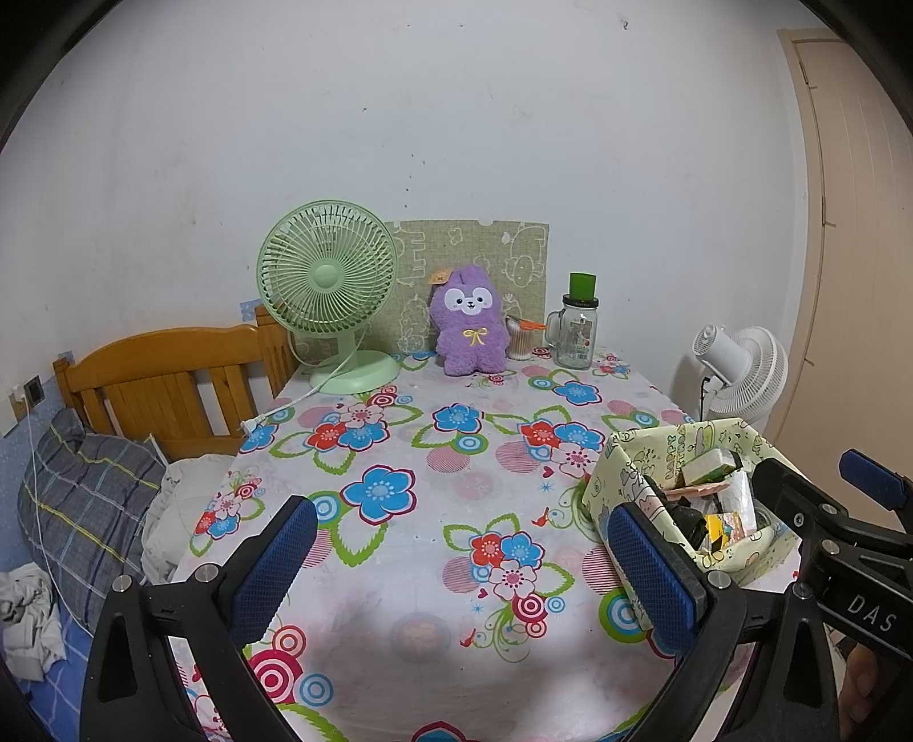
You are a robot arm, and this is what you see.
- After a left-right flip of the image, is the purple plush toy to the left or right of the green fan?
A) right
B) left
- B
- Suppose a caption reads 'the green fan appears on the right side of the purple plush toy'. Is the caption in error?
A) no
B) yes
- B
